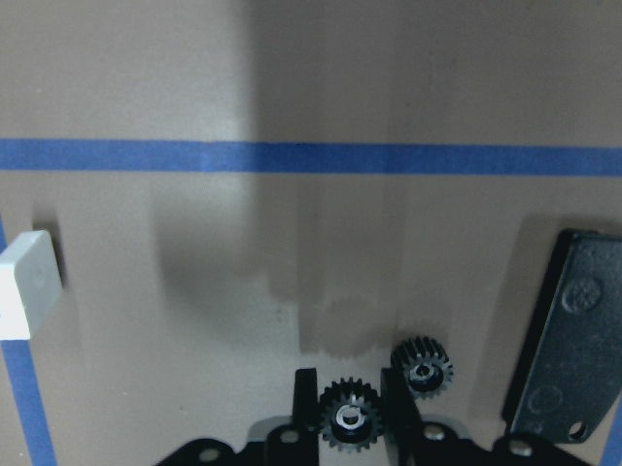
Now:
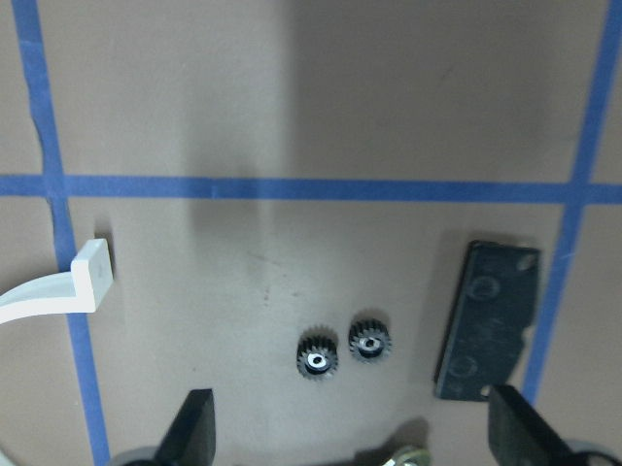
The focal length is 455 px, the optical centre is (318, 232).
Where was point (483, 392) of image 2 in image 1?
[571, 431]
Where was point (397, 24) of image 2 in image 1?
out of view
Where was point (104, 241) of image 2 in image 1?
[45, 234]
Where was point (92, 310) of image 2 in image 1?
[27, 335]
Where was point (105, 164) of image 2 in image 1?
[43, 121]
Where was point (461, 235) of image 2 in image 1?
[549, 221]
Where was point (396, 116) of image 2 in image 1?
[468, 46]
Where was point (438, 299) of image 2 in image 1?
[513, 309]
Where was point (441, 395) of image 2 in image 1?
[515, 435]
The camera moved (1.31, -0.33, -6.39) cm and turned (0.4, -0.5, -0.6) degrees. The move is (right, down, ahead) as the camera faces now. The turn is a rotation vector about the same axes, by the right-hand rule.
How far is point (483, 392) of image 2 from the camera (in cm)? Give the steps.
In image 1: (571, 431)
Lens distortion: small
Corrected for the turn = (571, 431) rotated by (-0.4, 0.5, 0.6) degrees = (575, 438)
Parallax in x = 575 − 483 = 92 px
Pixels from centre = 575 − 318 = 257 px
Depth = (focal length × move right − pixels from centre × move ahead) ÷ parallax = (455 × 1.31 − 257 × (-6.39)) ÷ 92 = (596.05 − (-1642.23)) ÷ 92 = 2238.28 ÷ 92 = 24.3 cm
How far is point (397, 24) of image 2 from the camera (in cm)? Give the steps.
In image 1: out of view, so can't triangulate
Depth by eye ≈ 18.8 cm
